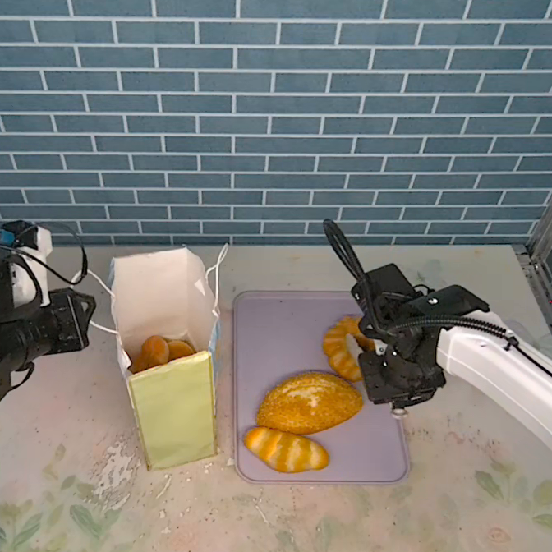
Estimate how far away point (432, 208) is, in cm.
121.4
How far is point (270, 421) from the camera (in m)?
0.956
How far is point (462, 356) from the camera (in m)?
0.602
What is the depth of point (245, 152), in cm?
111.4
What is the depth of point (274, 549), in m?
0.861
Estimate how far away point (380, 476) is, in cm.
92.5
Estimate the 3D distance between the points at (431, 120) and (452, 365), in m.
0.594
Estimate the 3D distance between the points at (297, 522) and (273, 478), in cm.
7.3
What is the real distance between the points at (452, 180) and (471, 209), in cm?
9.8
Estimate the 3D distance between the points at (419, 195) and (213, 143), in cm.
41.8
